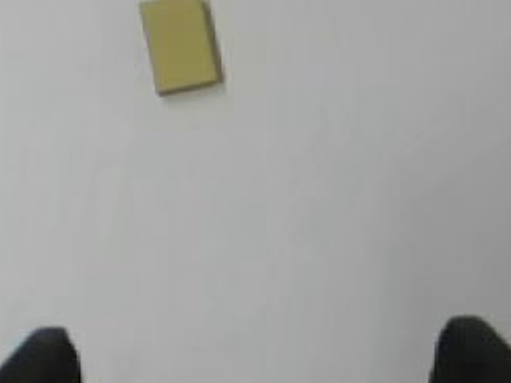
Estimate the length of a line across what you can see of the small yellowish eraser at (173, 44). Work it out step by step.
Real span ≈ 2.1 cm
Opposite edges: (150, 49), (213, 36)
Apparent span = √((213 − 150)² + (49 − 36)²) = 64 px
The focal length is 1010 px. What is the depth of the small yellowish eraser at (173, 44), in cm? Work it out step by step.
Depth = focal length × real span ÷ apparent span = 1010 × 2.1 ÷ 64 = 33.1 cm
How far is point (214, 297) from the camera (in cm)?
34.4
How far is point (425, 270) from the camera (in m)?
0.346
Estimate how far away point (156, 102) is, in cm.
34.7
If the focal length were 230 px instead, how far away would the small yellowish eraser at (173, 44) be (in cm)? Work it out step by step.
Depth = focal length × real span ÷ apparent span = 230 × 2.1 ÷ 64 = 7.5 cm
